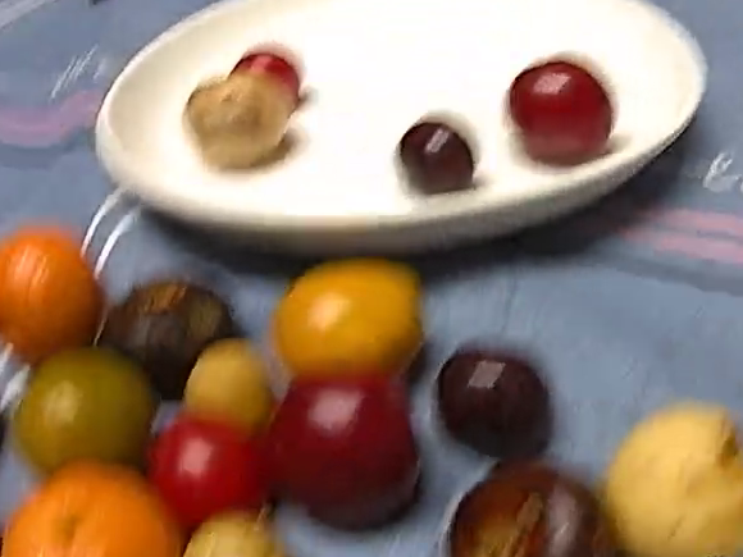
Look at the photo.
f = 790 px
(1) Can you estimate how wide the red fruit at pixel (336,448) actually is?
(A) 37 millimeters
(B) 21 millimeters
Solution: A
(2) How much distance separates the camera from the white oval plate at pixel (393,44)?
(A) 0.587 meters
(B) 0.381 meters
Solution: B
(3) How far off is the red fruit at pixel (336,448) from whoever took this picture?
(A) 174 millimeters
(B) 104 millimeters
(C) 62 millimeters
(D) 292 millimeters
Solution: A
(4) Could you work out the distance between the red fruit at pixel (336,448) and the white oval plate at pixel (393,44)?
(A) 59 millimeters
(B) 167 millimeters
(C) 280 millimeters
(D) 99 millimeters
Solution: C
